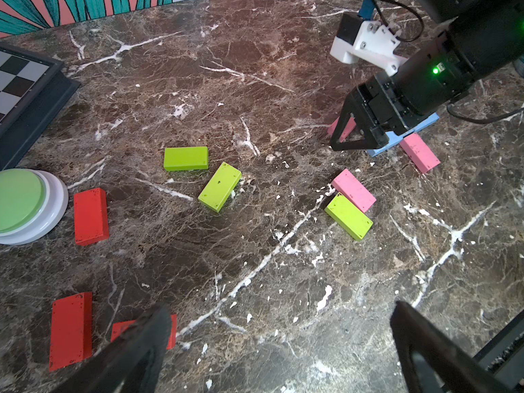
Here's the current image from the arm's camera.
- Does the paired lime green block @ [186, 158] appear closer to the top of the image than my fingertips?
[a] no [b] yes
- b
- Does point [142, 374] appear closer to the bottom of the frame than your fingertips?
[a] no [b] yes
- b
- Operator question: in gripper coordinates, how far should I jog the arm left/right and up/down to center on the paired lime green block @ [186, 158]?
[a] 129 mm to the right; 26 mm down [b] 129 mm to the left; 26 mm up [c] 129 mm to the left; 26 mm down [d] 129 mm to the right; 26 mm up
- c
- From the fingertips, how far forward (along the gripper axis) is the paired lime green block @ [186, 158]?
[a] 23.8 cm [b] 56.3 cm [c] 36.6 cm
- a
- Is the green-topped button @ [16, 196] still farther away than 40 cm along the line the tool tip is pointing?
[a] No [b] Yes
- a
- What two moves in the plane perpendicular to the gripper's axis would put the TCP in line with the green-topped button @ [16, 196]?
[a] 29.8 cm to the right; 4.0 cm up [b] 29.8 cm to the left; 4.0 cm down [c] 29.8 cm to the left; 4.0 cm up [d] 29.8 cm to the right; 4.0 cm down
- b
